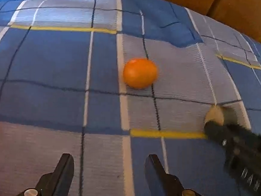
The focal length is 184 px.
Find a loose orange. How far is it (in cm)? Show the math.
Location: (140, 73)
Endpoints: (122, 73), (158, 73)
Span in the image = 158 - 122 = 36 px
True span: about 4.0 cm
Distance from the camera = focal length * true span / span in the image = 184 * 4.0 / 36 = 20.4 cm
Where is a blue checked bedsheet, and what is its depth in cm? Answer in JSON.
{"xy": [50, 57], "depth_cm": 21.2}
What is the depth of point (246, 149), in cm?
12.2
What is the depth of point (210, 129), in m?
0.18
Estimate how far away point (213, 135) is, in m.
0.17
